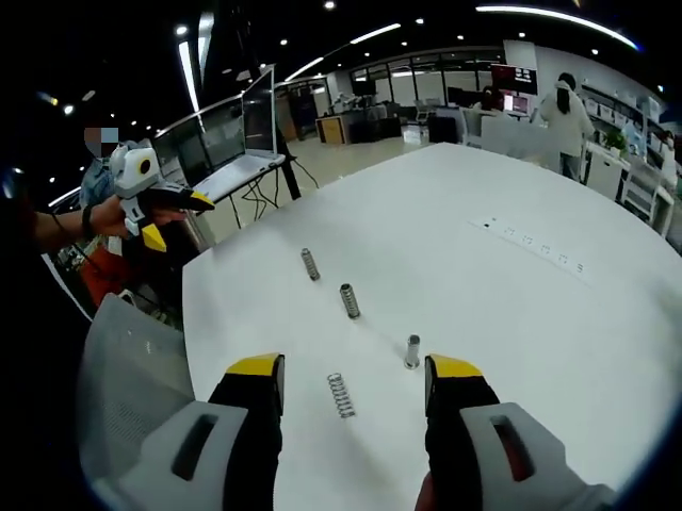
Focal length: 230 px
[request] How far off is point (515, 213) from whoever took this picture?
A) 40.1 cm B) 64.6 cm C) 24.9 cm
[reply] A
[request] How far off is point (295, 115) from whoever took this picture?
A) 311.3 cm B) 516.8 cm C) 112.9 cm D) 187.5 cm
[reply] B
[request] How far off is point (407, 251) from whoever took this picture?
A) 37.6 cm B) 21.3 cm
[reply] A
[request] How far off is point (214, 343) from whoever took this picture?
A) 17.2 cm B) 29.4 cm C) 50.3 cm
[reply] B
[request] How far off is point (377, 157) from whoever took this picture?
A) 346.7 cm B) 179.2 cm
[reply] A
